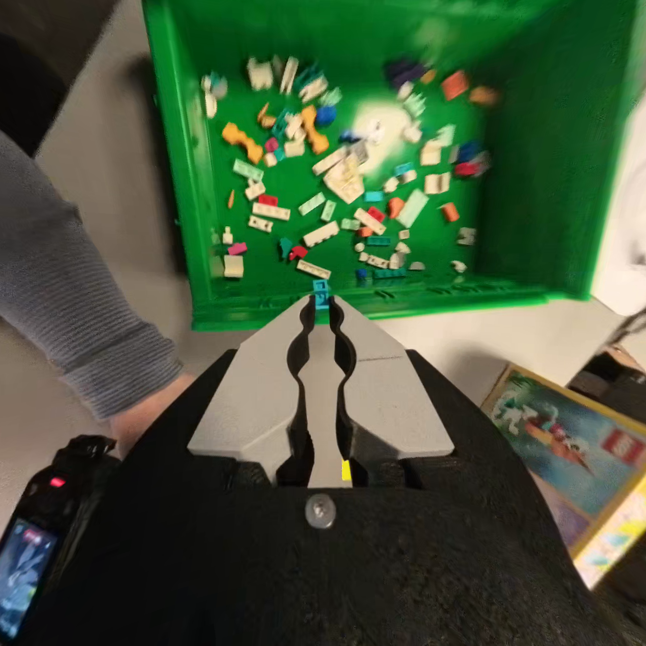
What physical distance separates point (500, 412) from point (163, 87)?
41.9cm

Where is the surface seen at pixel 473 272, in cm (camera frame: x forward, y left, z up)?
(28.8, -16.0, 5.3)

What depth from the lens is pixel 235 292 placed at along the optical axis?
24.5cm

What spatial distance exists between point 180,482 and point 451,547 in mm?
54

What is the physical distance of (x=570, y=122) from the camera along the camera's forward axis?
19.7cm

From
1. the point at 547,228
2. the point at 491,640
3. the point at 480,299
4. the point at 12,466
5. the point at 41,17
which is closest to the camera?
the point at 491,640

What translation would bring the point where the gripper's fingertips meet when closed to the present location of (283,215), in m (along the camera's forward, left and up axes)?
(0.088, 0.035, 0.083)

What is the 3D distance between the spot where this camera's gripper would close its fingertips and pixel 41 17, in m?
1.185

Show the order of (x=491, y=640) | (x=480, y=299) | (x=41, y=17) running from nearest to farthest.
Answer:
(x=491, y=640) → (x=480, y=299) → (x=41, y=17)

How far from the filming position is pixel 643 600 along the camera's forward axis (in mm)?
1610

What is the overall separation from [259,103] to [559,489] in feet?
1.364

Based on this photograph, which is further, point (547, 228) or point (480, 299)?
point (547, 228)

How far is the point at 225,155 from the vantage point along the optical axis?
0.228m

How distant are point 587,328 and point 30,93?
0.708m

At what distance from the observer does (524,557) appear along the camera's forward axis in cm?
4.5

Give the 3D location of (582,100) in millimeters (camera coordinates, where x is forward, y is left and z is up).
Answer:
(190, -181, 156)

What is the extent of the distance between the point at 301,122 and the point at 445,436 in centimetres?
25.8

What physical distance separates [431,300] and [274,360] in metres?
0.145

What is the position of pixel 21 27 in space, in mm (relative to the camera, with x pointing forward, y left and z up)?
(694, 772, 756)

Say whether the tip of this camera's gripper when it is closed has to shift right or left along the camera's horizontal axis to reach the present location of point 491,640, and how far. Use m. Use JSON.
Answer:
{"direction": "right", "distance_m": 0.023}

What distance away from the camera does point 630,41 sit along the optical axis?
6.42 inches

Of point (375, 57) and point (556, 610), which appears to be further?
point (375, 57)

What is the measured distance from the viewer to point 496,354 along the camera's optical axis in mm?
322

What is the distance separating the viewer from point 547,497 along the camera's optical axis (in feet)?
0.790

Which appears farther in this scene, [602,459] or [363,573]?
[602,459]

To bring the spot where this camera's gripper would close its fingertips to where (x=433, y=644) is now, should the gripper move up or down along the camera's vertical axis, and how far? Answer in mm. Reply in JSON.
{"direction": "down", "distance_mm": 59}

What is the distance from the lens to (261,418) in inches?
2.83
